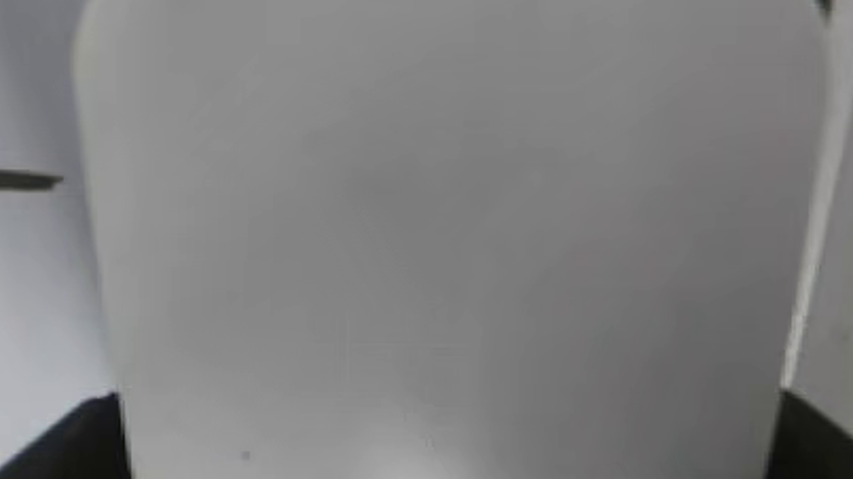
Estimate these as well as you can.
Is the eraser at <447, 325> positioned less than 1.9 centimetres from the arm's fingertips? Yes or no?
no

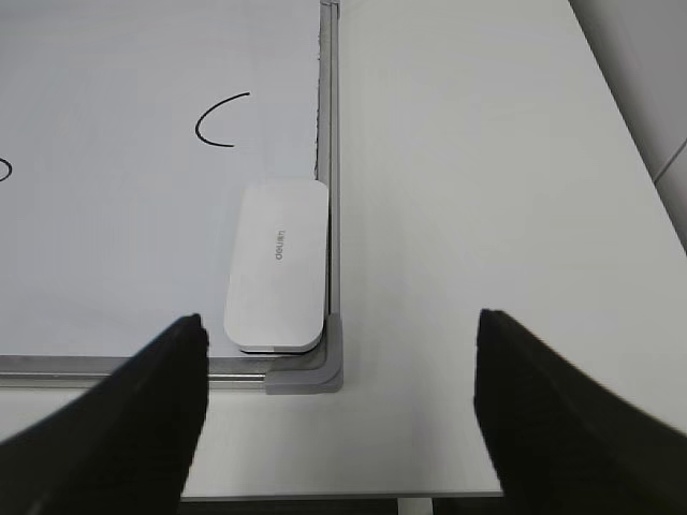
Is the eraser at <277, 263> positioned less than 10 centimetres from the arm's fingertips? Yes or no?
no

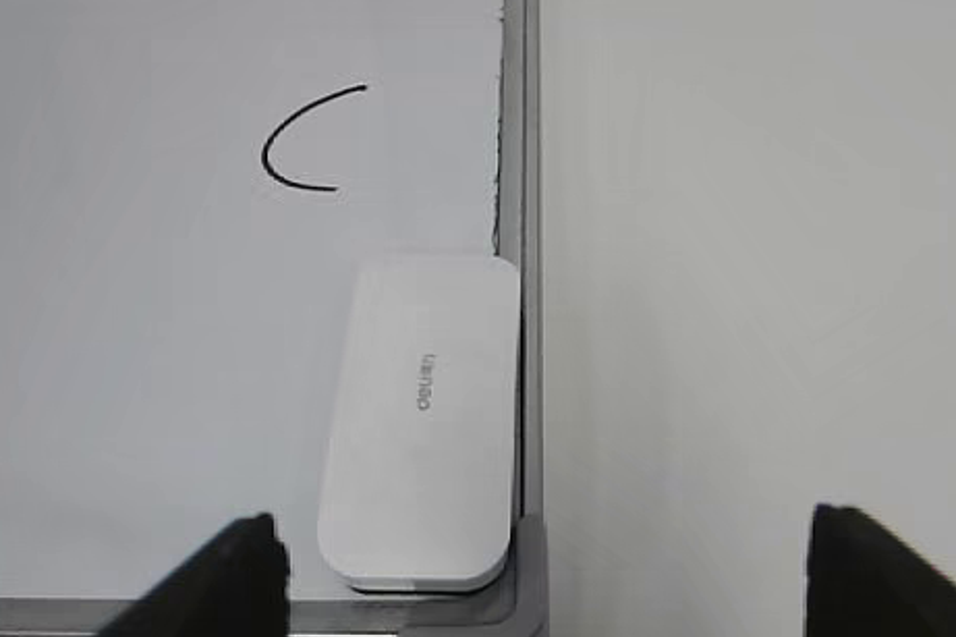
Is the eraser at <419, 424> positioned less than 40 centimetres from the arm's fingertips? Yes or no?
yes

